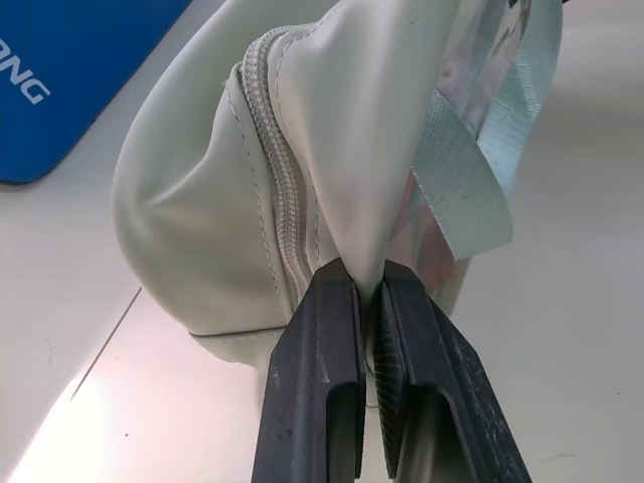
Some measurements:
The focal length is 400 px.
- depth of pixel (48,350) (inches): 9.4
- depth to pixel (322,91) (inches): 3.3
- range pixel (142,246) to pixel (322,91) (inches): 2.6
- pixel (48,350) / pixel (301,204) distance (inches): 8.9
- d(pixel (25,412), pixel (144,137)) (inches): 8.1
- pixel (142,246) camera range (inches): 4.3
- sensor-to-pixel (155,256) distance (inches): 4.4
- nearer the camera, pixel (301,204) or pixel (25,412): pixel (301,204)
